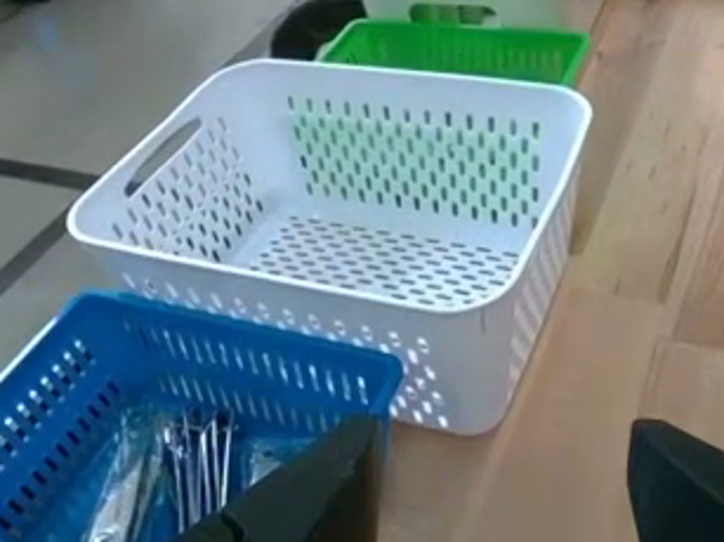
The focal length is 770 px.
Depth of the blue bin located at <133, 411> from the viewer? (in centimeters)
35.0 cm
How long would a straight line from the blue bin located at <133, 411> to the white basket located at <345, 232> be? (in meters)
0.147 m
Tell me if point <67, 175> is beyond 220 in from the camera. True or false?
False
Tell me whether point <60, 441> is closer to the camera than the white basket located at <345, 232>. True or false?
True
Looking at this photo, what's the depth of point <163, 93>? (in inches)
99.8 in
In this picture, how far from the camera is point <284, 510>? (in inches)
3.0 in
